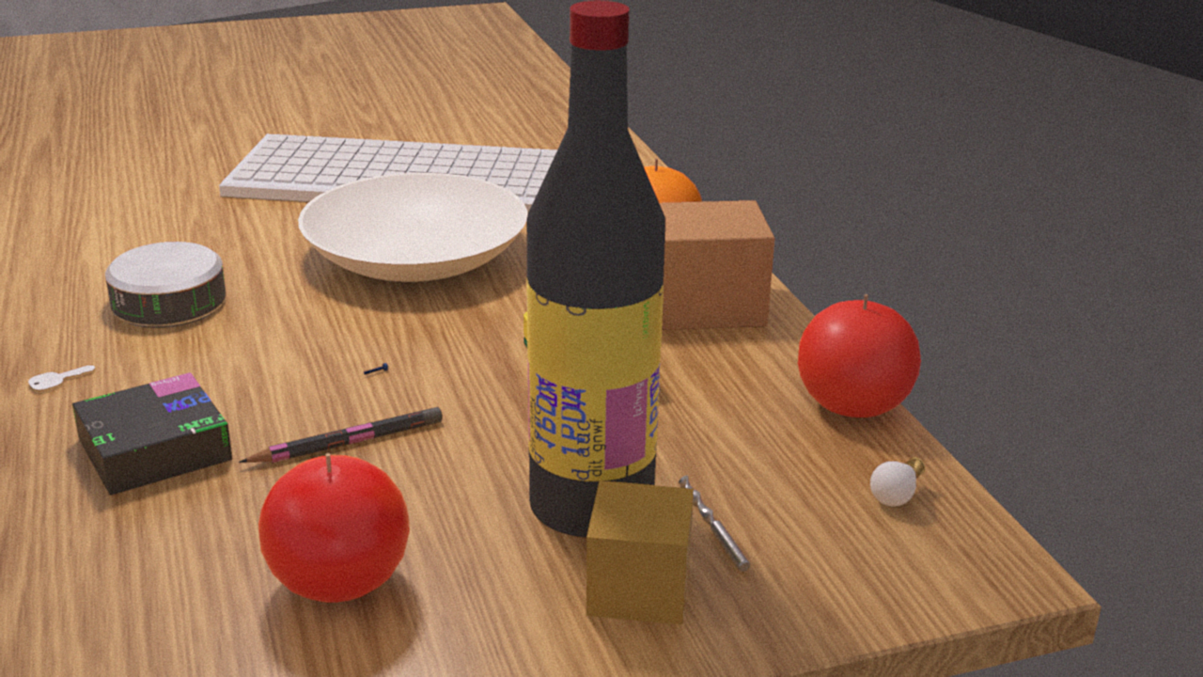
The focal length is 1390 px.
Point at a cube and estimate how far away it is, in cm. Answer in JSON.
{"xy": [639, 552], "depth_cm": 72.4}
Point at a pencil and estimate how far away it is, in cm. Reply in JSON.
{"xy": [347, 436], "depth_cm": 88.8}
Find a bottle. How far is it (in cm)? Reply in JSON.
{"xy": [593, 291], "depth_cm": 73.4}
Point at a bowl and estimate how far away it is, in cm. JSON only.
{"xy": [413, 225], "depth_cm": 118.5}
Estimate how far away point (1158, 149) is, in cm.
345.9
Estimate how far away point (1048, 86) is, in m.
3.886
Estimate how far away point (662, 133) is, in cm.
350.8
